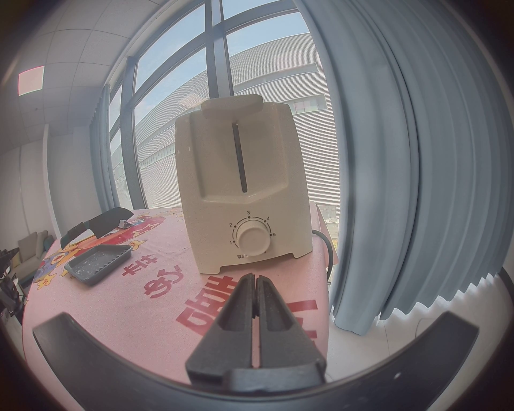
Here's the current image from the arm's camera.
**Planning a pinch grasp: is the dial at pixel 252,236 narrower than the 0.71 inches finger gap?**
no

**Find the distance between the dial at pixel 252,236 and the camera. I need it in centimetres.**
11.6 centimetres, roughly.

